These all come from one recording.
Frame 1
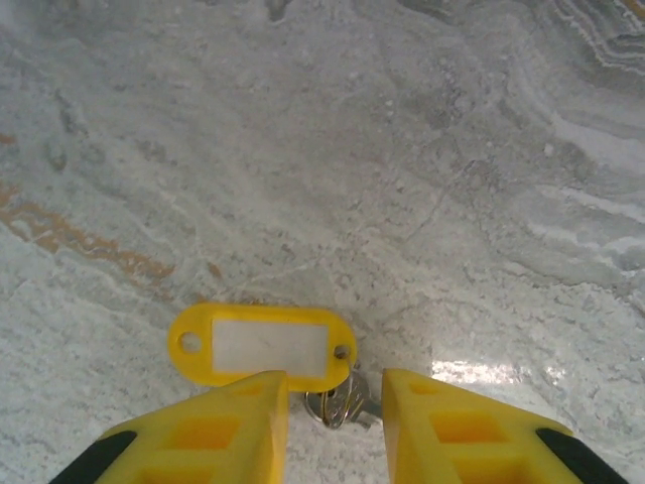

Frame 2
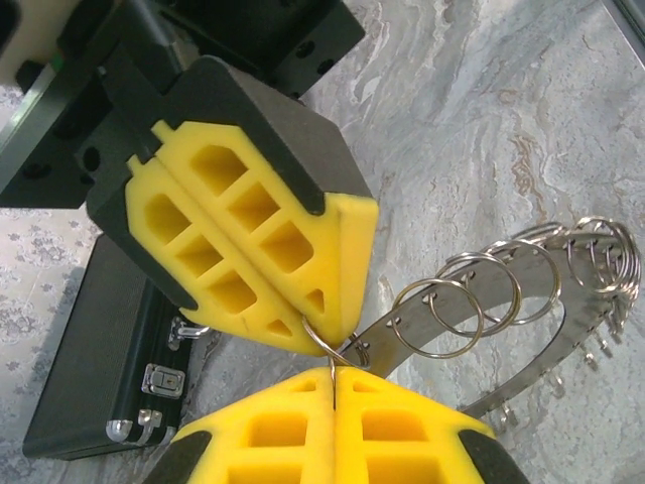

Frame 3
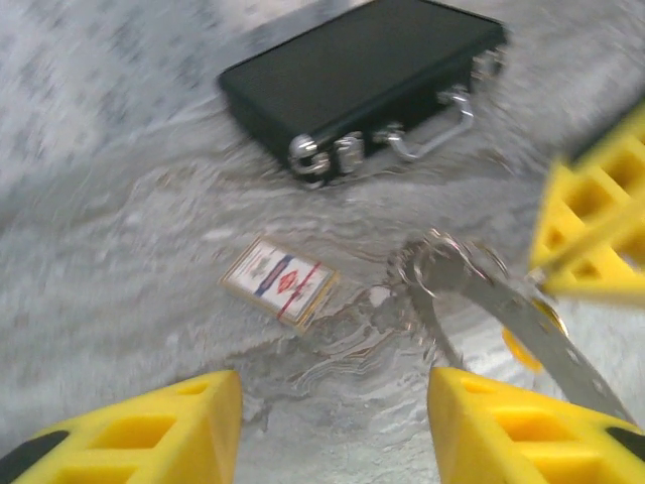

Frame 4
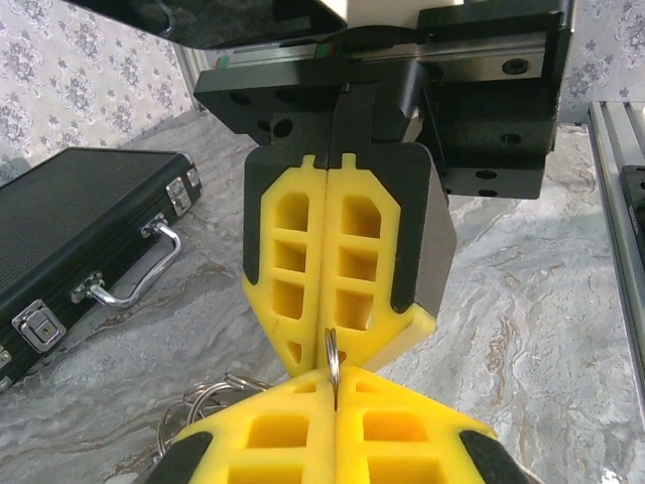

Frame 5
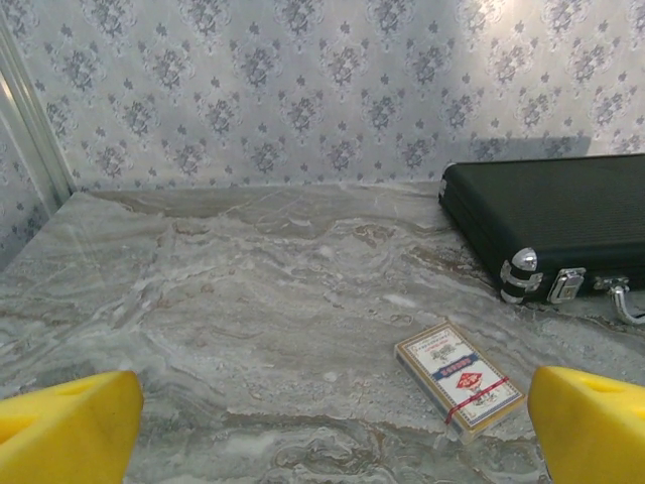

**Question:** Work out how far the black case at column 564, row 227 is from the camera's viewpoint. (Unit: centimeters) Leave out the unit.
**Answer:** 39

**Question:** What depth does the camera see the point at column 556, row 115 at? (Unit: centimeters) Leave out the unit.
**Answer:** 59

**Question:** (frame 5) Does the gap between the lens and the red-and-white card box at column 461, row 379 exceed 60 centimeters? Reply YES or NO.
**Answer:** NO

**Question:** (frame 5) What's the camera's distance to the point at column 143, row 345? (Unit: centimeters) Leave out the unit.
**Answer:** 36

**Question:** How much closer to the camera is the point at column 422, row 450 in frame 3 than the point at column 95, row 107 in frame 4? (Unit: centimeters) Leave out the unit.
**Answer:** 40

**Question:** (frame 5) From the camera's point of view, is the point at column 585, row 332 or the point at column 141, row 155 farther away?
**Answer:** point at column 141, row 155

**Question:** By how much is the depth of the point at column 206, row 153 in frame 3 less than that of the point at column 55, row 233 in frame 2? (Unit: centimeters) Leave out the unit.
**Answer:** 13

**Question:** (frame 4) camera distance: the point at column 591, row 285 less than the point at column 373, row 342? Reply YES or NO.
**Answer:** NO

